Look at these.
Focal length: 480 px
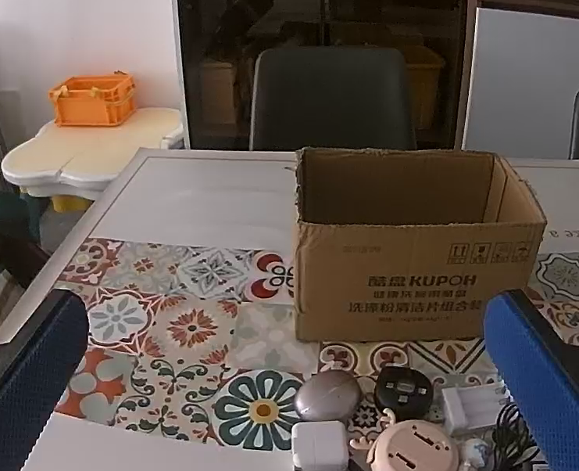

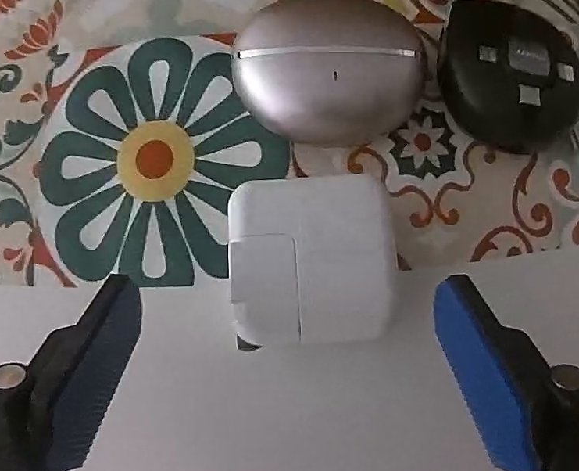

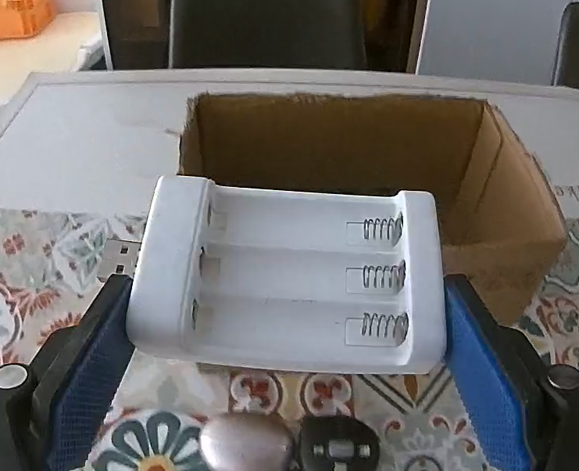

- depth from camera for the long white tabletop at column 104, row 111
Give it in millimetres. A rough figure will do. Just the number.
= 581
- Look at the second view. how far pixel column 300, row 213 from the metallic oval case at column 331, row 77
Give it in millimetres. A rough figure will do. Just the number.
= 41
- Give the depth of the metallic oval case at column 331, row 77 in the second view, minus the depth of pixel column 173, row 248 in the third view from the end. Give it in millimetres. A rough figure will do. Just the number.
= -497
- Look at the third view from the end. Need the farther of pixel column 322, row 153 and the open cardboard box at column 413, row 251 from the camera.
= pixel column 322, row 153
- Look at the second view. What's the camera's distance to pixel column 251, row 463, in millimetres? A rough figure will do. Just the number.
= 137
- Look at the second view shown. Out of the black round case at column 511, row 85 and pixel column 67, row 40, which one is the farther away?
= pixel column 67, row 40
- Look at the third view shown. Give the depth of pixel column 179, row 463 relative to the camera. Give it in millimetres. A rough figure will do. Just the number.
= 303
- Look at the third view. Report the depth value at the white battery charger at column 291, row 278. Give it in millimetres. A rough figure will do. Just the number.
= 116
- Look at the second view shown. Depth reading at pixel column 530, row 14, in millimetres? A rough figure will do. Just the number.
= 140
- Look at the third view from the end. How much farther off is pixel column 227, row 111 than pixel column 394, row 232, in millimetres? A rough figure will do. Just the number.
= 1077
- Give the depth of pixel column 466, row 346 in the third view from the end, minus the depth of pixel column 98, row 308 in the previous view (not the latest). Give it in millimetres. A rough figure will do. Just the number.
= 380
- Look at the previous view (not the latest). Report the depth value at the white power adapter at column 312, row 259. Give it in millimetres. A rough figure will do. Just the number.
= 121
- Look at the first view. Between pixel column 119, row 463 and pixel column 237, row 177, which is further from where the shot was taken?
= pixel column 237, row 177
